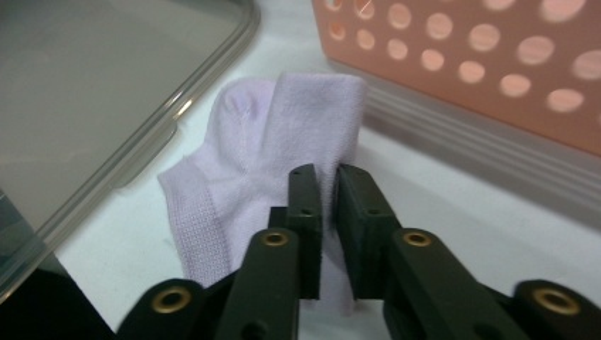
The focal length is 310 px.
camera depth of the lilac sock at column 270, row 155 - 10.9 centimetres
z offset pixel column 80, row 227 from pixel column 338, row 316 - 5.3 centimetres
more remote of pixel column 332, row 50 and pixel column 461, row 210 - Pixel column 332, row 50
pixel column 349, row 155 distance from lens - 10.2 centimetres
